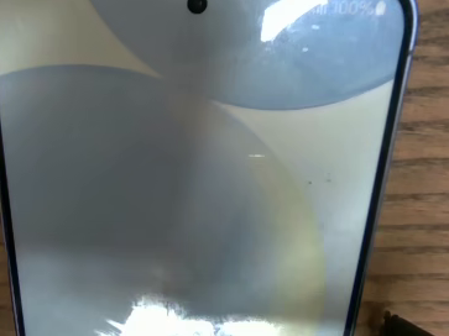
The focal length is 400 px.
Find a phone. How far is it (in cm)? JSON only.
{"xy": [194, 93], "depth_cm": 7.3}
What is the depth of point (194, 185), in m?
0.079
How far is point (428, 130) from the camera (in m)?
0.084
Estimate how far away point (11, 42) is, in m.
0.071
